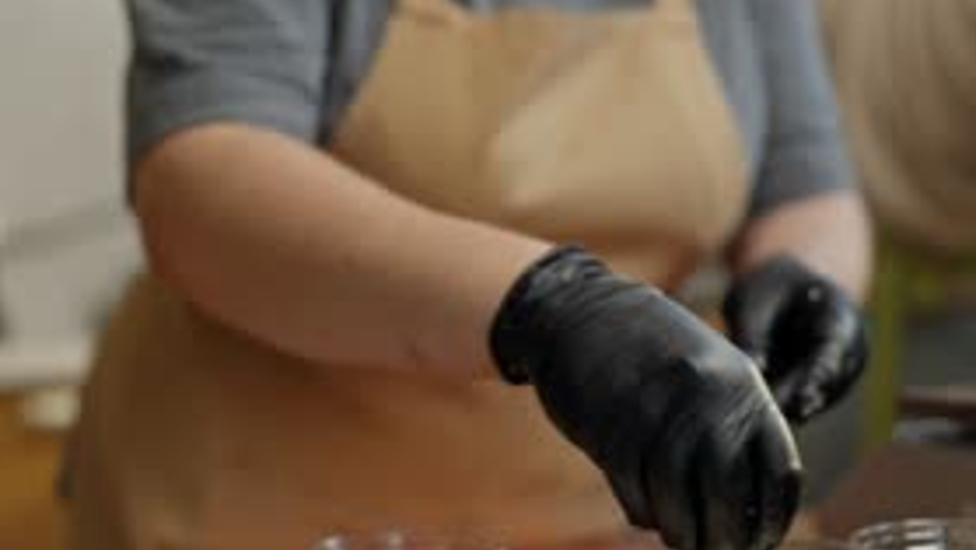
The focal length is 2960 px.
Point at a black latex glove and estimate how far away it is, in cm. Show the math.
Position in the image: (652, 404)
Endpoints: (522, 275), (781, 534)
Size in pixels = √((781 - 522)² + (534 - 275)²) = 366 px
True size ≈ 15.5 cm
Distance = focal length · true size / size in pixels = 2960 · 15.5 / 366 = 125.4 cm
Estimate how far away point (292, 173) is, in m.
1.451
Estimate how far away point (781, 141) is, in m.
1.791
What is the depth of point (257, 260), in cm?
146.8
